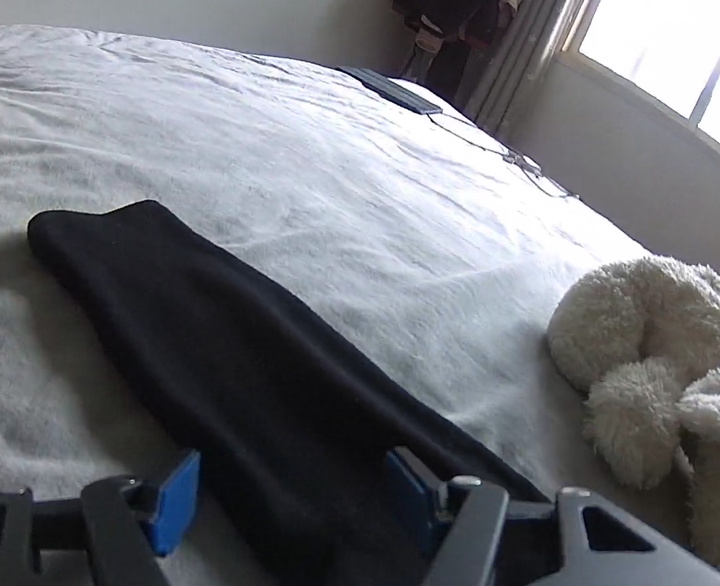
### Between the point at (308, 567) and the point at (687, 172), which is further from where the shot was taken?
point at (687, 172)

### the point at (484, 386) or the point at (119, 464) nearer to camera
point at (119, 464)

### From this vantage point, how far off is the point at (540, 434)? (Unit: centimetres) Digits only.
25

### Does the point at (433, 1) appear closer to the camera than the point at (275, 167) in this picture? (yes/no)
no

